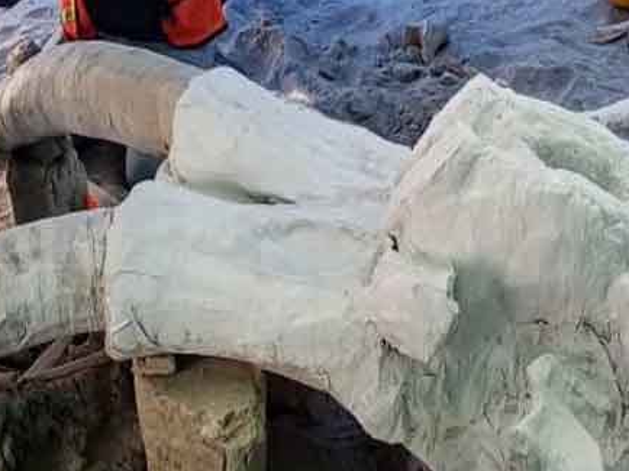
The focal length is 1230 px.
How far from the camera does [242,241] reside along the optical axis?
2.64 meters

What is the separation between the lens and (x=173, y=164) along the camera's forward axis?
10.0 ft

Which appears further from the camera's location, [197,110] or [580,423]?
[197,110]

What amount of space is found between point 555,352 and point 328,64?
348cm

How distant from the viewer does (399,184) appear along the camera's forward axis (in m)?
2.53

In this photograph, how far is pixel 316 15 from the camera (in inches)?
252

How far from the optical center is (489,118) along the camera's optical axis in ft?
8.35

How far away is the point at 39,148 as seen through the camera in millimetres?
3843

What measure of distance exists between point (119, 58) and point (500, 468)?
1.70 metres

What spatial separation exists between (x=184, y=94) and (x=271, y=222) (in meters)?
0.56

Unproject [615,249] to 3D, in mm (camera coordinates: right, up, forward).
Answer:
(571, -27, 2340)

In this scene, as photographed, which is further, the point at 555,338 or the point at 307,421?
the point at 307,421

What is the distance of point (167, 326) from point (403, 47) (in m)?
3.45

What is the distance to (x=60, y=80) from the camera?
11.5 feet

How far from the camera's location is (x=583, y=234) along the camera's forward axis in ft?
7.61

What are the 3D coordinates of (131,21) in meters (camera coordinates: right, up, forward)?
(-0.60, 0.70, 4.01)

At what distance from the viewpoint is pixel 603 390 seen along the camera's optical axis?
7.80 ft

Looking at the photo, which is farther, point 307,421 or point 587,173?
point 307,421

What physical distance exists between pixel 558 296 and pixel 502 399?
0.23 m

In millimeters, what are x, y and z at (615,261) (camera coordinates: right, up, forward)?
(572, -49, 2344)

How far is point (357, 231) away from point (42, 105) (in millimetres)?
1343
